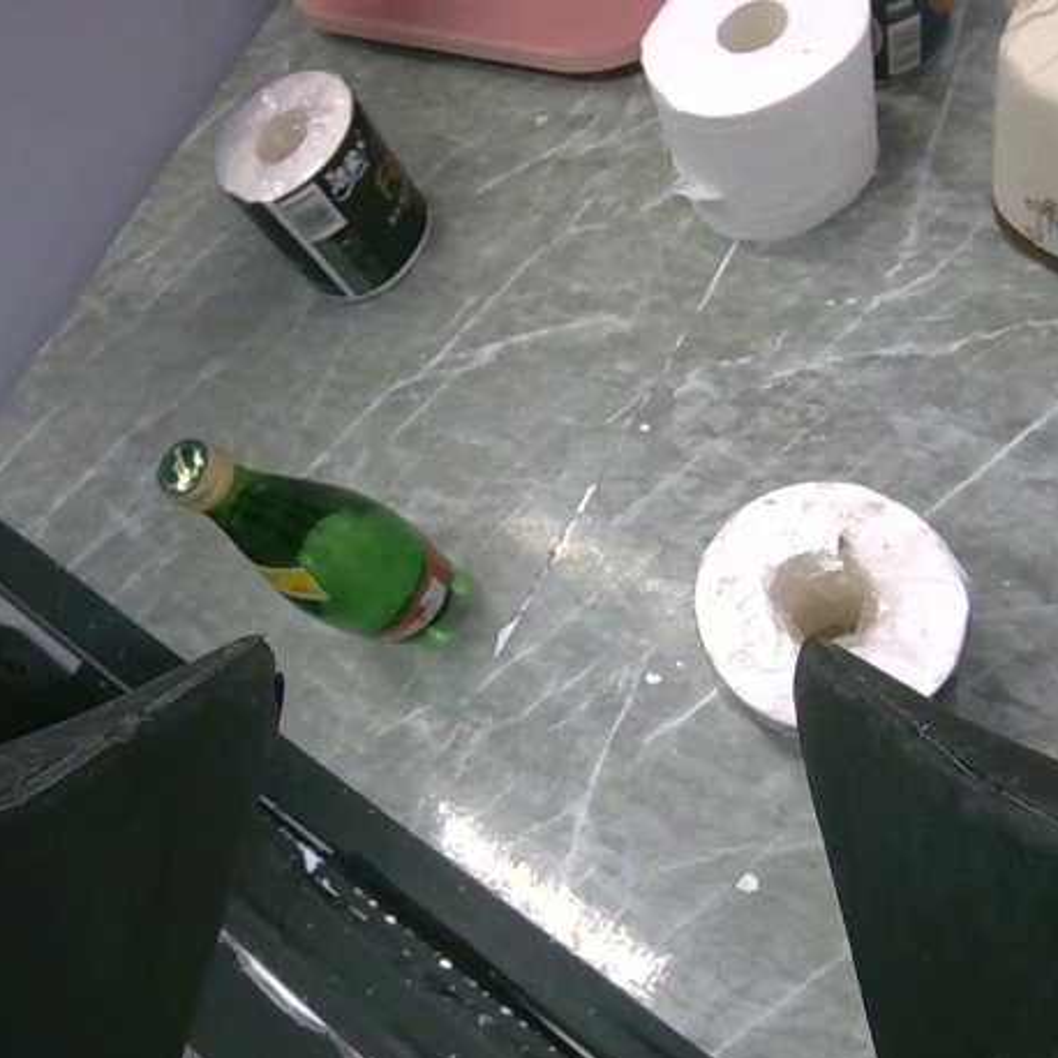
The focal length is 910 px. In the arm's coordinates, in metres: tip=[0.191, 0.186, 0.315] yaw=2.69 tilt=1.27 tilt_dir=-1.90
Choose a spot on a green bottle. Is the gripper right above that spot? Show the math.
Green bottle: pixel (333, 553)
Where the gripper would land: (803, 821)
Offset right in the picture ≈ -0.191 m
Offset up in the picture ≈ 0.116 m
Picture right, in the arm's axes = (cos(yaw), sin(yaw)) = (cos(2.69), sin(2.69)) = (-0.900, 0.436)
Picture up, in the arm's axes = (-sin(yaw), cos(yaw)) = (-0.436, -0.900)
Move = offset right · picture right + offset up · picture up = -0.191 · (-0.900, 0.436) + 0.116 · (-0.436, -0.900) = (0.121, -0.188) m
Goal = tip + move = (0.191, 0.186) + (0.121, -0.188) = (0.312, -0.002) m
Length of the move = √(0.121² + (-0.188)²) = 0.224 m
Lined up (within 0.02 m)? 0.224 ≥ 0.02, so no
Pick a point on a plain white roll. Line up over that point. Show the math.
Plain white roll: pixel (761, 82)
Where the gripper would land: (803, 821)
Offset right in the picture ≈ 0.024 m (as if seen from straight overhead; perspective puts the point's pixel left of the landing spot)
Offset up in the picture ≈ 0.334 m
Picture right, in the arm's axes = (cos(yaw), sin(yaw)) = (cos(2.69), sin(2.69)) = (-0.900, 0.436)
Picture up, in the arm's axes = (-sin(yaw), cos(yaw)) = (-0.436, -0.900)
Move = offset right · picture right + offset up · picture up = 0.024 · (-0.900, 0.436) + 0.334 · (-0.436, -0.900) = (-0.167, -0.290) m
Goal = tip + move = (0.191, 0.186) + (-0.167, -0.290) = (0.024, -0.104) m
Length of the move = √((-0.167)² + (-0.290)²) = 0.335 m
Lined up to begin with (within 0.02 m)? 0.335 ≥ 0.02, so no
